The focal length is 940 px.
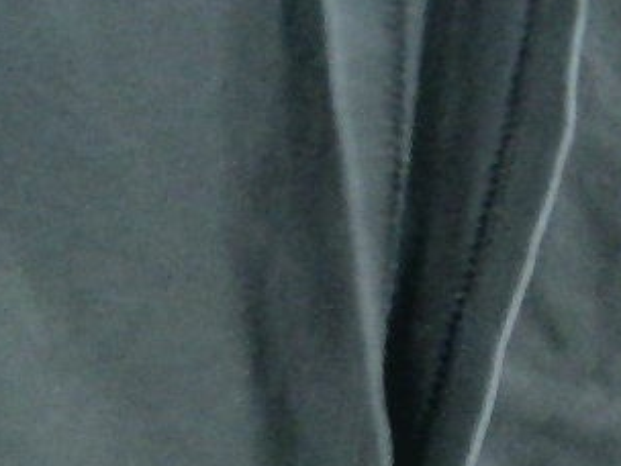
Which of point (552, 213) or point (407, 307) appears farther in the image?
point (552, 213)

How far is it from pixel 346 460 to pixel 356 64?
76mm

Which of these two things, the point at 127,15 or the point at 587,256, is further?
the point at 587,256

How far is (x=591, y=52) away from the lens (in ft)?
0.707

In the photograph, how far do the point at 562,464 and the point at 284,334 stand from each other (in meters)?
0.067

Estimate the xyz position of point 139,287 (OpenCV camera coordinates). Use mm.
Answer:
(-32, 10, 177)

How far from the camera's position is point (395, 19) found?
0.192 m

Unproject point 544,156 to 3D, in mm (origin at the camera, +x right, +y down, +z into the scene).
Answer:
(47, -15, 191)

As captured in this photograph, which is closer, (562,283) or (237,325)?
(237,325)

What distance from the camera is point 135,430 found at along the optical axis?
0.172 meters

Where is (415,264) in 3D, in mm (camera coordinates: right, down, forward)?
(20, 6, 184)

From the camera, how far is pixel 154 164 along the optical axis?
0.182m

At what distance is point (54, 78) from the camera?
179 mm

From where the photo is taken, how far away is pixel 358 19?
0.621 feet

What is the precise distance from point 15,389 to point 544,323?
10.8cm

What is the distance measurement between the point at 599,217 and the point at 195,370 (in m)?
0.095

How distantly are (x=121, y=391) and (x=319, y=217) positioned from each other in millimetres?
50

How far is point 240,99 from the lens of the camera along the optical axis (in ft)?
0.611

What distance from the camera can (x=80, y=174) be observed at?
7.01 inches

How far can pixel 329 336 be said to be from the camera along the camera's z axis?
0.176m

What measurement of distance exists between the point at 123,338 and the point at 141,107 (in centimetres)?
4.4
